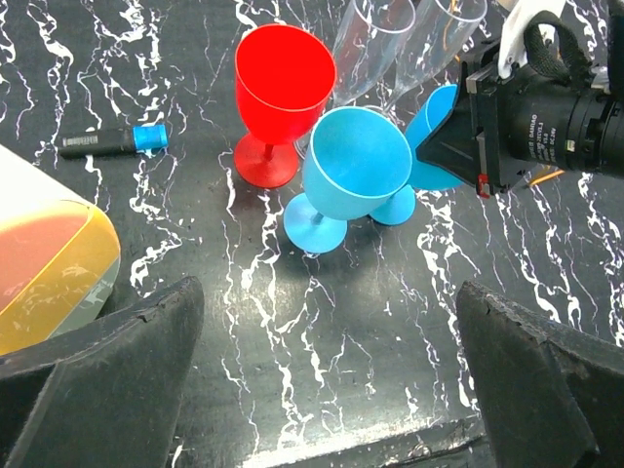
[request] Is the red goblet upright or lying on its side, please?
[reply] Standing upright
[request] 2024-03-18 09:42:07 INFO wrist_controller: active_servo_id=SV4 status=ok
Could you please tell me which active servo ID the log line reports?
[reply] The active servo ID is SV4.
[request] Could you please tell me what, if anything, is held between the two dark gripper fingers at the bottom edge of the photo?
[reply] Nothing
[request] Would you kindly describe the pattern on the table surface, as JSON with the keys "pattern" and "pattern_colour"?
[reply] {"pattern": "marble-like veins", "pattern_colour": "white"}
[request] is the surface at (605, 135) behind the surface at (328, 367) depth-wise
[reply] no
